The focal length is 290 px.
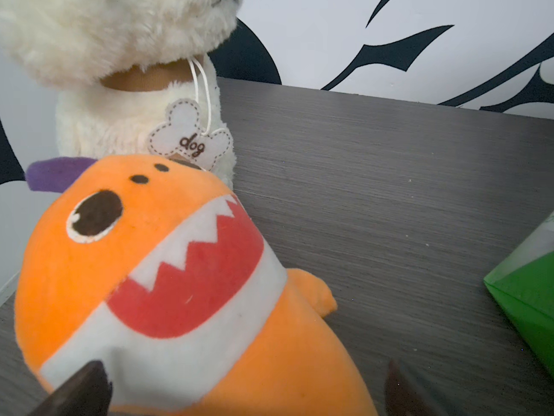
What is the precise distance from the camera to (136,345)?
79mm

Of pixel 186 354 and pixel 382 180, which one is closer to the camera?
pixel 186 354

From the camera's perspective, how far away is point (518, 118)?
385mm

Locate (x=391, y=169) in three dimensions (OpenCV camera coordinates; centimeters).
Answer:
(10.8, -3.4, 29.6)

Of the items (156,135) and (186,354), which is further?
(156,135)

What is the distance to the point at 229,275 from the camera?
0.094m

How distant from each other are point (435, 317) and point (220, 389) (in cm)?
15.7

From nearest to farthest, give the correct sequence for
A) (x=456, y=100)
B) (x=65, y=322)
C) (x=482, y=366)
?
(x=65, y=322) → (x=482, y=366) → (x=456, y=100)

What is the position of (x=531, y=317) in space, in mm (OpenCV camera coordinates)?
(138, 57, 176)

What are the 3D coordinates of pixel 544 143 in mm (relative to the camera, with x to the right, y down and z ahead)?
(281, -64, 347)

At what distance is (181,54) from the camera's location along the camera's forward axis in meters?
0.144

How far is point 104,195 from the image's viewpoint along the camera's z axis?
0.096 m

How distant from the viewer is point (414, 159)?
1.020ft

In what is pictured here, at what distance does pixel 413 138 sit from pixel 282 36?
0.686 ft

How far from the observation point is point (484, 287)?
0.210m

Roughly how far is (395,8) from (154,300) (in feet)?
1.317

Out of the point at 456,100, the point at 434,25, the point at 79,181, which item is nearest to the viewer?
the point at 79,181

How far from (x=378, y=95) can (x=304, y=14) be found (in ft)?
0.456

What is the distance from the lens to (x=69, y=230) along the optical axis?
0.289ft

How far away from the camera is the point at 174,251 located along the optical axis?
0.088 m

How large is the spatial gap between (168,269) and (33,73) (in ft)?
0.345

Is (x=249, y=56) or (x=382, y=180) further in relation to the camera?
(x=249, y=56)

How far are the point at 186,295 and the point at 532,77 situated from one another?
17.90 inches
